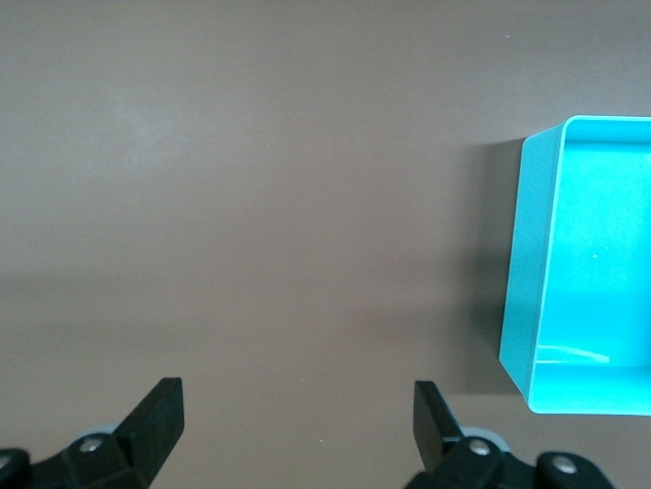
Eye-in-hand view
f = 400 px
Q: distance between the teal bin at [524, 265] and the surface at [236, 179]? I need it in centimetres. About 36.7 centimetres
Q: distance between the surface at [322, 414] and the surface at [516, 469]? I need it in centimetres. About 48.1 centimetres
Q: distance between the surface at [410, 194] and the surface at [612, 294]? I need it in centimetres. About 30.3 centimetres
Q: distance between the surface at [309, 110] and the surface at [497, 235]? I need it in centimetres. About 28.7 centimetres
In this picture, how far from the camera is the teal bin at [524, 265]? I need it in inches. About 18.5 inches
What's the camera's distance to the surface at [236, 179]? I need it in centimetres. About 49.3 centimetres
